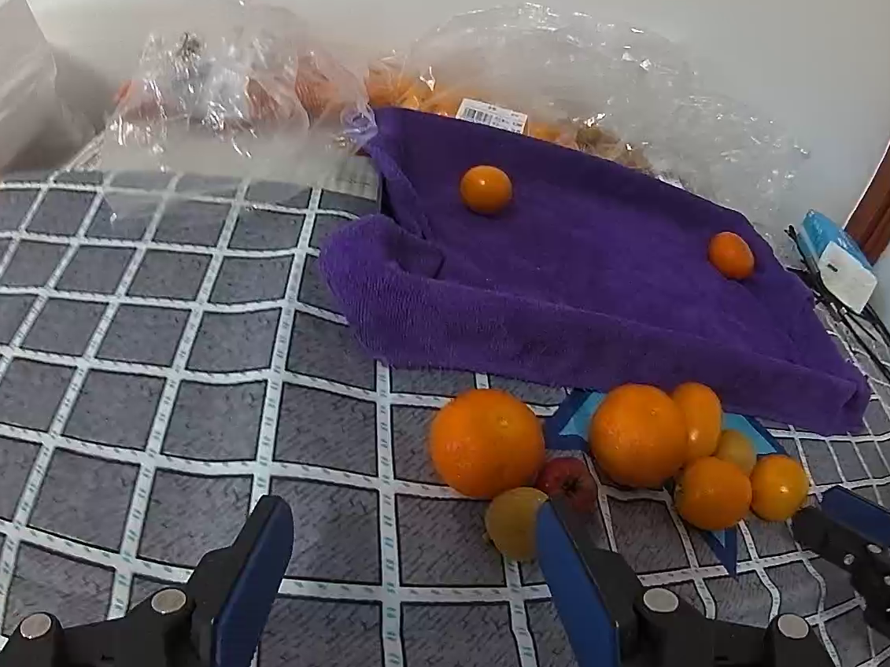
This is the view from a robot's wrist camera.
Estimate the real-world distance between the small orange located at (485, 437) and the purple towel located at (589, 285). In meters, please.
0.151 m

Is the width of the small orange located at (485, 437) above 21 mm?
Yes

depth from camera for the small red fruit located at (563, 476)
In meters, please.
0.160 m

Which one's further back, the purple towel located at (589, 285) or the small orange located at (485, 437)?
The purple towel

